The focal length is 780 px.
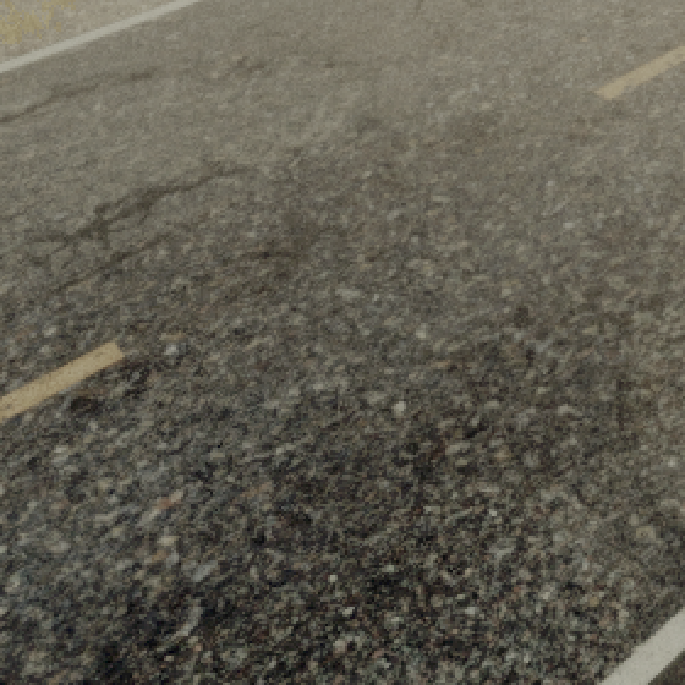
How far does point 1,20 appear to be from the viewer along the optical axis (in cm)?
794

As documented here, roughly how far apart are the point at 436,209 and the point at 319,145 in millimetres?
1204

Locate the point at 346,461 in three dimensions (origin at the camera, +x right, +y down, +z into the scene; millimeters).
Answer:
(6, 789, 5037)

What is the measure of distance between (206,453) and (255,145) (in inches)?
123

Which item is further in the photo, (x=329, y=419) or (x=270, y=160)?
(x=270, y=160)

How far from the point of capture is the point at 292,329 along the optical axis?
5.66 meters

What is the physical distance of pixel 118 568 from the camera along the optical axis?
4.36 meters

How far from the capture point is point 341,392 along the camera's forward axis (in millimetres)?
5363

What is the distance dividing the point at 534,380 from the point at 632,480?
0.93 metres

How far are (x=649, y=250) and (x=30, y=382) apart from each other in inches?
191

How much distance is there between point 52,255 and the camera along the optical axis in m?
5.86

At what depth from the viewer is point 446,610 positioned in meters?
4.52

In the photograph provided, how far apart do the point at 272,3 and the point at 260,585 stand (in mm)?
6366

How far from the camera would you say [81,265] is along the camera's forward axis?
19.1ft

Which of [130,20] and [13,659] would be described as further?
[130,20]

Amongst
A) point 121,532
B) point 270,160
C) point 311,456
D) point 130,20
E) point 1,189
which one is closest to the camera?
point 121,532

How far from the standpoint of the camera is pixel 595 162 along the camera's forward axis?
7245 mm

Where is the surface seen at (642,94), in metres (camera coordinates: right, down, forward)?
(2.72, -2.23, 7.96)

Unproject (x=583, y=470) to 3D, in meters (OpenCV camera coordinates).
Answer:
(1.55, 0.87, 5.26)

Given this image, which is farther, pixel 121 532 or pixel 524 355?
pixel 524 355

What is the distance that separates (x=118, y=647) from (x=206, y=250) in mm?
3096

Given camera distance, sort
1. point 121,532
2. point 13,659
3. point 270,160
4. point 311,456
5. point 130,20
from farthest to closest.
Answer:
point 130,20 → point 270,160 → point 311,456 → point 121,532 → point 13,659

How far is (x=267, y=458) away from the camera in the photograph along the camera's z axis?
496 centimetres
